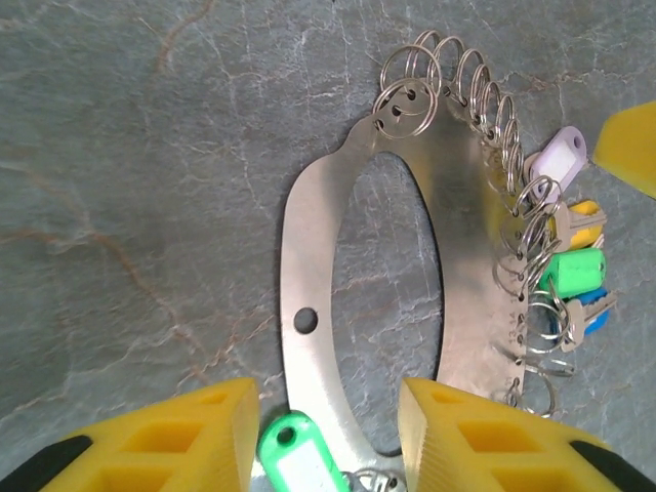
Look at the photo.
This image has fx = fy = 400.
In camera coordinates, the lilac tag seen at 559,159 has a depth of 0.20 metres.
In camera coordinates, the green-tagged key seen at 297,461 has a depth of 0.13 metres.
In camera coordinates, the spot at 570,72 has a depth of 0.20 metres.
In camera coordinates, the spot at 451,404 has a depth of 0.08 metres.
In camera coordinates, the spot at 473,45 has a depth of 0.17 metres.
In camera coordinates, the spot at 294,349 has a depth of 0.13 metres.
